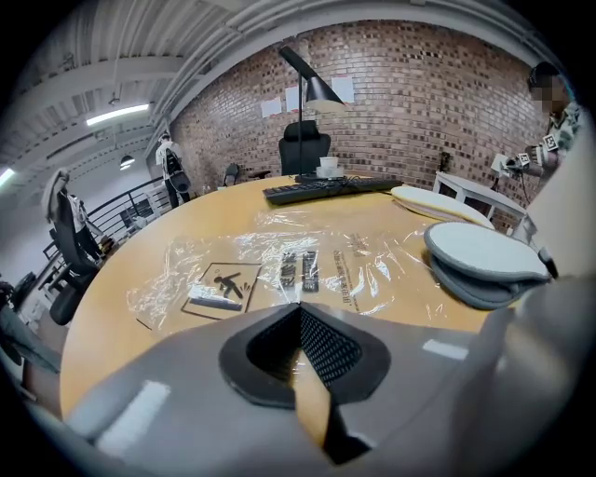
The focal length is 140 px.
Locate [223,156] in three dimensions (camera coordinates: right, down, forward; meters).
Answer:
(-1.317, -1.443, 2.174)

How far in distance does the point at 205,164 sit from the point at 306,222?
3353 mm

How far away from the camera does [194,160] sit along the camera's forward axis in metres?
2.605

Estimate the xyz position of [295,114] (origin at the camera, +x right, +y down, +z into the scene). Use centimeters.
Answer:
(-1.5, -143.3, 133.3)

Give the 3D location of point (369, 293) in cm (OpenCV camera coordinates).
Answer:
(6.6, 5.3, 11.5)

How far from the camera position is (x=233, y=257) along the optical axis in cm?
17.4

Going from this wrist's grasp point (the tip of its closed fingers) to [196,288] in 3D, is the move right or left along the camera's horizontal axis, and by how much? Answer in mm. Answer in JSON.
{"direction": "left", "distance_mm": 121}

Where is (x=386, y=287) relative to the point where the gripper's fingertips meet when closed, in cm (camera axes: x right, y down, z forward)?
(7.9, -0.4, 0.8)

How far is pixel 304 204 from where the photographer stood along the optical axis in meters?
0.311

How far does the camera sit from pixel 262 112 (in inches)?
57.93

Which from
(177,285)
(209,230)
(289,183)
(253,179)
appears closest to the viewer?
(177,285)

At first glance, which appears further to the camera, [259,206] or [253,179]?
[253,179]

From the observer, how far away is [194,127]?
2.089 m

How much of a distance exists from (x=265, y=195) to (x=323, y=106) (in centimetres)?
158.5

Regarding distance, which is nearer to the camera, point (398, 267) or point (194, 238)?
point (398, 267)

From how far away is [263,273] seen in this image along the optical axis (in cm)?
14.9

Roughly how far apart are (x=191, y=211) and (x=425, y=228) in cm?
58.4

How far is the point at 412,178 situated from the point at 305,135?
3.756ft

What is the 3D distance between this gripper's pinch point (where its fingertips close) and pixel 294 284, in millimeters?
28

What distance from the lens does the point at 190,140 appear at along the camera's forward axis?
231.9cm

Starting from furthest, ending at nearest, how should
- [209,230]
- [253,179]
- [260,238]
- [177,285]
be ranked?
[253,179] > [209,230] > [260,238] > [177,285]

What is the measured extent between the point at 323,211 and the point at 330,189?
88 mm

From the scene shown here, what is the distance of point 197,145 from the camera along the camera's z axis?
2317 mm

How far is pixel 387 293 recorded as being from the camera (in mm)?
113

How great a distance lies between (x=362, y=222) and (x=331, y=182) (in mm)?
172

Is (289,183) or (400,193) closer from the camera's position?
(400,193)
